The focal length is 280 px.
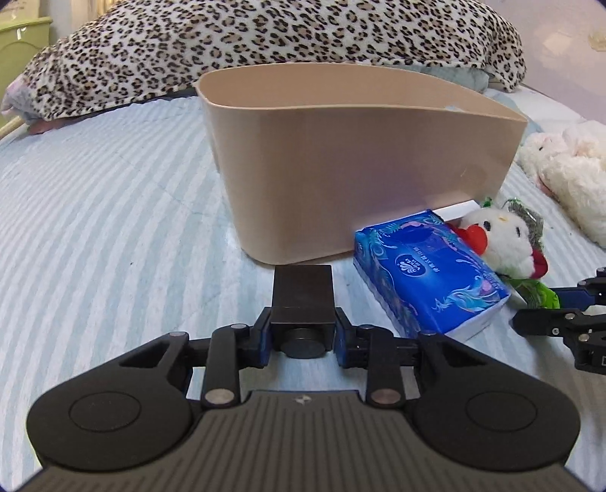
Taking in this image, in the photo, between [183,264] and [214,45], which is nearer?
[183,264]

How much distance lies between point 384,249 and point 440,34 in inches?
26.10

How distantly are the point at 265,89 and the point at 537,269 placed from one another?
32.8 cm

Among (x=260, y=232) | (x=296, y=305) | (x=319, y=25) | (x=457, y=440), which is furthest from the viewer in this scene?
(x=319, y=25)

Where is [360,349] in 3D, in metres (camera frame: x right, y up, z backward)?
(0.020, -0.037, -0.097)

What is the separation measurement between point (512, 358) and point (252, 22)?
665mm

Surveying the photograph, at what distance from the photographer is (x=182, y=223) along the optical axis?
0.226 meters

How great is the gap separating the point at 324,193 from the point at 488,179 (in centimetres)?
16.7

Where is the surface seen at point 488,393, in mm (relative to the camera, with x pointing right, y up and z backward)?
(46, -37, -53)

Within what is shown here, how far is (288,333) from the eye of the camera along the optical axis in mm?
127

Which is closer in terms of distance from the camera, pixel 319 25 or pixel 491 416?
pixel 491 416

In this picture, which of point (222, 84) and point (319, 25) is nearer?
point (222, 84)

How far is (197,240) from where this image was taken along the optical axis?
0.697 feet

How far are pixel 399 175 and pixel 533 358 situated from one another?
6.38 inches

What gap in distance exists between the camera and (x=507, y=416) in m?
0.043

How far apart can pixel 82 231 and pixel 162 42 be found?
1.612ft

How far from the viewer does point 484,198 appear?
0.766ft

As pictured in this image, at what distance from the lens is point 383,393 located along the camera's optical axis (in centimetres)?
6.1

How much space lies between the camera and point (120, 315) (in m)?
0.157

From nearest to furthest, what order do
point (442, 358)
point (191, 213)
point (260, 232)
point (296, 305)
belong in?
1. point (442, 358)
2. point (296, 305)
3. point (260, 232)
4. point (191, 213)

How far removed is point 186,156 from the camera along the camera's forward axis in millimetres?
316

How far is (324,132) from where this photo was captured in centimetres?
13.0

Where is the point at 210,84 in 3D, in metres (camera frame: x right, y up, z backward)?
(-0.091, 0.159, -0.232)
